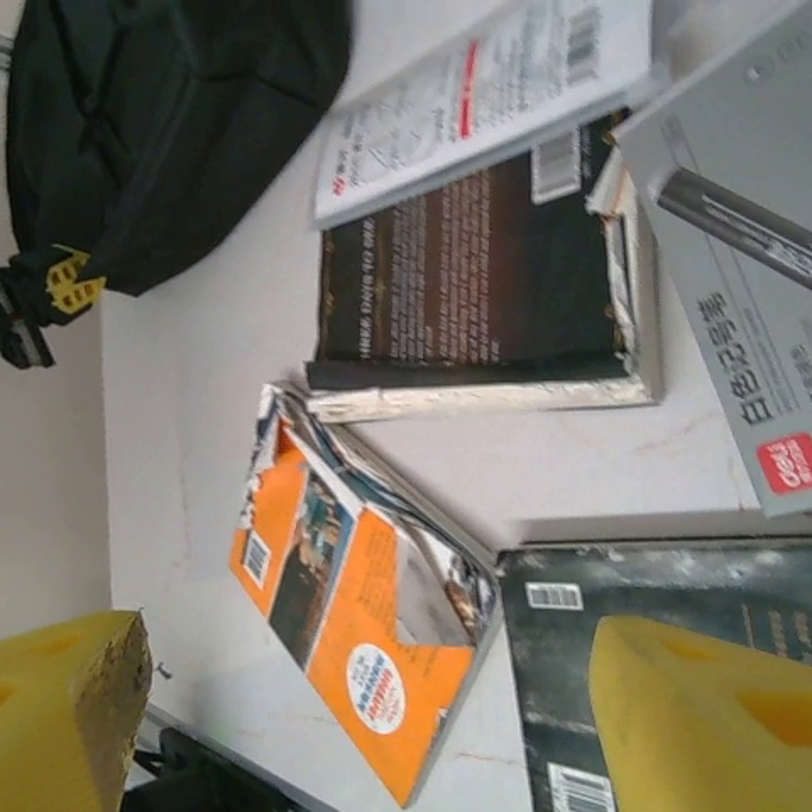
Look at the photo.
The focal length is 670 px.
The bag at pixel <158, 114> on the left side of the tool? Yes
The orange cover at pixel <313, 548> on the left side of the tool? Yes
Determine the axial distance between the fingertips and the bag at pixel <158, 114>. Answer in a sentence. Along the gripper's pointing direction, the bag at pixel <158, 114> lies ahead of the fingertips by 381 millimeters.
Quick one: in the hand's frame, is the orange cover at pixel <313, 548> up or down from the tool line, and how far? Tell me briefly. Move the gripper 199 millimeters down.
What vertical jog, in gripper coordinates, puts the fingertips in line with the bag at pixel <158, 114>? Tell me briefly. It's 50 millimeters up in the gripper's frame.
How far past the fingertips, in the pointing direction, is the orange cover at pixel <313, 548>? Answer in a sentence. Along the gripper's pointing direction, the orange cover at pixel <313, 548> lies ahead of the fingertips by 268 millimeters.
